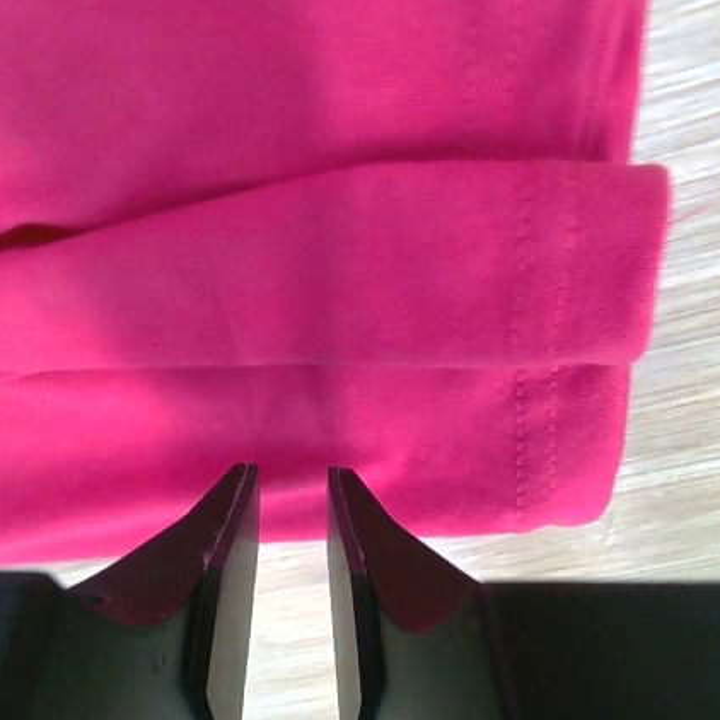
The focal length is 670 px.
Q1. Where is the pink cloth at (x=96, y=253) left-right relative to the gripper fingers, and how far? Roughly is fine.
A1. Roughly 3 cm to the left for the pink cloth at (x=96, y=253).

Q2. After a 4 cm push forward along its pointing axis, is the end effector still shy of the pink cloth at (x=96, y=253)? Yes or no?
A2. No.

